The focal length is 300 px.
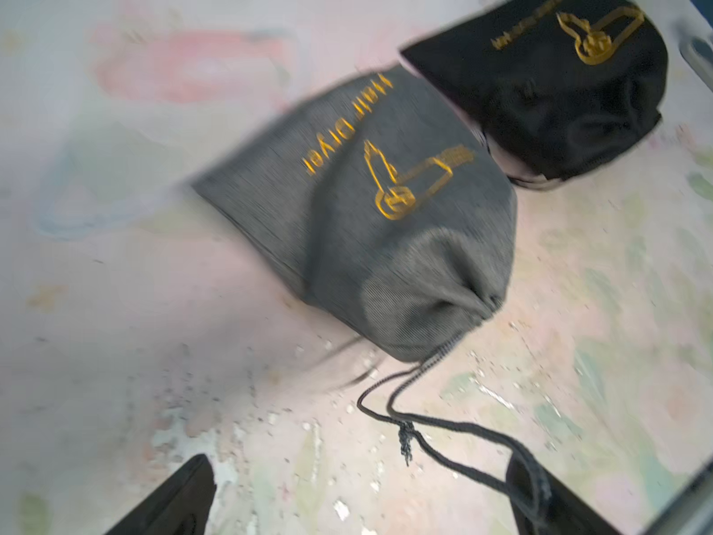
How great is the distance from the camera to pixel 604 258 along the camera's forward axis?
298 millimetres

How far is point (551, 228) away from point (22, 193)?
1.477ft

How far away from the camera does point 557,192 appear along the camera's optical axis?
31.0 cm

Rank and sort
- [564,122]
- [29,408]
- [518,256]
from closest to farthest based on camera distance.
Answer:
[29,408] → [564,122] → [518,256]

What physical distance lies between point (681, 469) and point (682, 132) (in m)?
0.349

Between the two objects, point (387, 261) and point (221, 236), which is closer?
point (387, 261)

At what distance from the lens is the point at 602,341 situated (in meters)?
0.273

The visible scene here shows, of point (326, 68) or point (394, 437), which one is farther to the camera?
point (326, 68)

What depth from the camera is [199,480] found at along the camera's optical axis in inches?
3.31

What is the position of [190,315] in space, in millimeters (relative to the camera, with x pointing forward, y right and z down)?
(226, -126, 35)

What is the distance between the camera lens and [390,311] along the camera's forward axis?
0.182 meters

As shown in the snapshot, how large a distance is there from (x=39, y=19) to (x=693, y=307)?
0.657m

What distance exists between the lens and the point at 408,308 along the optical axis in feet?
0.597

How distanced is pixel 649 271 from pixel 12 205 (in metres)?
0.562

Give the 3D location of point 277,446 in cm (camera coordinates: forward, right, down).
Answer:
(21.0, -5.7, 12.2)

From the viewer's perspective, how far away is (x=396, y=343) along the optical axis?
190 millimetres

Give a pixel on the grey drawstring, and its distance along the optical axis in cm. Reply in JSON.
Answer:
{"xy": [405, 435], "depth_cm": 22.5}

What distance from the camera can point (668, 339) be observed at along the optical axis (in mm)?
285
